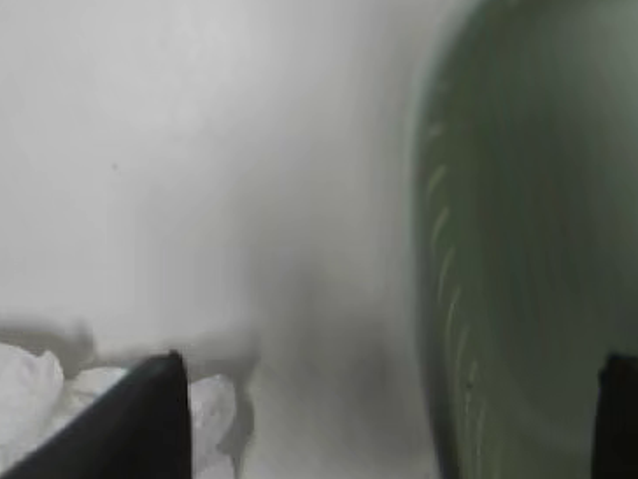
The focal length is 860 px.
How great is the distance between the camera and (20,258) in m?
0.211

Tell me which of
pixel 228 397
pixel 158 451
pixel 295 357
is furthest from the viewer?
pixel 295 357

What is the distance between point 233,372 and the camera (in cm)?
21.6

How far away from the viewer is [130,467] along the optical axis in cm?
9.7

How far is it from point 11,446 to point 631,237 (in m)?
0.151

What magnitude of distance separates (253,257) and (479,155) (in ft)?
0.197

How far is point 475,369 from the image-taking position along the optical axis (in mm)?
213

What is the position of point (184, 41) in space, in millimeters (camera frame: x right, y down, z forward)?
(-31, -46, 200)

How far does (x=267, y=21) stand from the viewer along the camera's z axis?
198 mm

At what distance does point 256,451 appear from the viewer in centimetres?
22.1

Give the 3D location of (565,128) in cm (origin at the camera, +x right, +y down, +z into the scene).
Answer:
(5.8, -2.6, 19.9)

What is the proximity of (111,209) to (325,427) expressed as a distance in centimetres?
7.5

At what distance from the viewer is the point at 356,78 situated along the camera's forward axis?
20.1 cm

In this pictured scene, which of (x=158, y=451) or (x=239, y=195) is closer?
(x=158, y=451)

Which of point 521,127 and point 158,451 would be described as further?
point 521,127

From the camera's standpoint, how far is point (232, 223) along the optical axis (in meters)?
0.209

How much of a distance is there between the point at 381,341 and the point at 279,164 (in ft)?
0.166

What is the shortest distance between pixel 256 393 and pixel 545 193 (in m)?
0.086

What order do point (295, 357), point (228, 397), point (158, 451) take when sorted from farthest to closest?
point (295, 357) > point (228, 397) > point (158, 451)

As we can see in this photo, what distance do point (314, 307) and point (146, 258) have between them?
42mm

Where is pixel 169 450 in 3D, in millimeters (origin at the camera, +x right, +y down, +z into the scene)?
(-18, 26, 111)

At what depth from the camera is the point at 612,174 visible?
0.200 metres

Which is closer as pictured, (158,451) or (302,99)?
(158,451)
